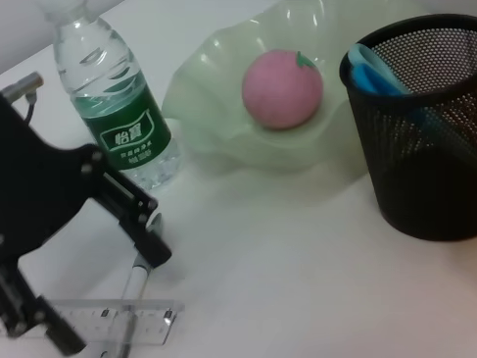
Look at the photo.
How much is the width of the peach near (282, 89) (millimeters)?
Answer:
64 mm or so.
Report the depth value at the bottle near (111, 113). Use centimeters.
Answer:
Estimated at 44.1 cm.
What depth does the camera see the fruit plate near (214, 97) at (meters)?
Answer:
It's roughly 0.518 m from the lens.
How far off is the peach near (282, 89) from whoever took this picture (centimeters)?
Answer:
I'd estimate 45.3 cm.
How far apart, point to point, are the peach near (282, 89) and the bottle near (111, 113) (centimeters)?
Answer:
They're about 13.1 cm apart.
